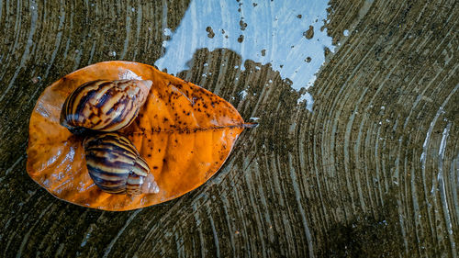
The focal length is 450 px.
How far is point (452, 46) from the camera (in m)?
0.309
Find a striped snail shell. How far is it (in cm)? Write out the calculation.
Pixel: (104, 105)
Edges: (61, 118), (149, 90)
Apparent span = sqrt((149 - 61)^2 + (118 - 90)^2) = 92 px
Actual span ≈ 5.3 cm
Depth = focal length * actual span / apparent span = 450 * 5.3 / 92 = 25.9 cm
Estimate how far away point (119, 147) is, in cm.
26.1
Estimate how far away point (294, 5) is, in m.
0.310
